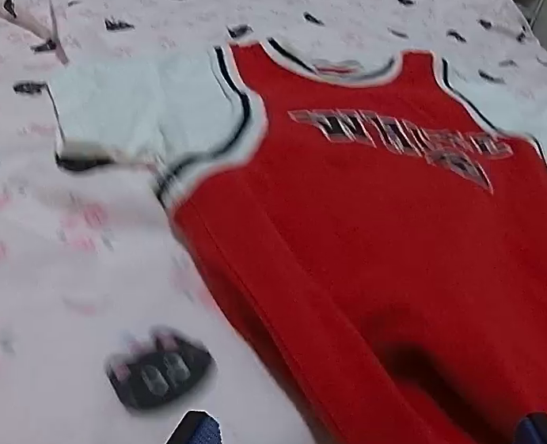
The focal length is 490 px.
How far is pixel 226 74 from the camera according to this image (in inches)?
13.78

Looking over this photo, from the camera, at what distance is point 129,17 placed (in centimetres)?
47.3

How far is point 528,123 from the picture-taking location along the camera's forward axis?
1.380 feet

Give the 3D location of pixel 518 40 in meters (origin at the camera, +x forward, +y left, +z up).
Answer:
(0.787, -0.433, 0.355)

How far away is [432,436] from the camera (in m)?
0.13

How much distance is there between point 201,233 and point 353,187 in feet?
0.28

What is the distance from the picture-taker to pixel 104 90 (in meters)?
0.30

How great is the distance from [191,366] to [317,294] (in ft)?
0.16

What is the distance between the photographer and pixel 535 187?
0.28 meters

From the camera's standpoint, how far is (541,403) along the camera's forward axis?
0.14 metres

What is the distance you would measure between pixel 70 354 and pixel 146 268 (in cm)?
4.6

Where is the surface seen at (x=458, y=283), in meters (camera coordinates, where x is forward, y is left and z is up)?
(0.186, -0.074, -0.024)

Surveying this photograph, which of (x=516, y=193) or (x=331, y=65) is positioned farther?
(x=331, y=65)

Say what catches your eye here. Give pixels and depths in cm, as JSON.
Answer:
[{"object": "red basketball jersey", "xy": [400, 265], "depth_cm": 19.2}]

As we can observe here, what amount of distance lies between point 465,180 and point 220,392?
19.7 cm

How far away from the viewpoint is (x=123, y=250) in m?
0.18

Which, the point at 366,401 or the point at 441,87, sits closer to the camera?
the point at 366,401

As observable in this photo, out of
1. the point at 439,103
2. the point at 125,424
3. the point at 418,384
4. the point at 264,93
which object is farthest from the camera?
the point at 439,103
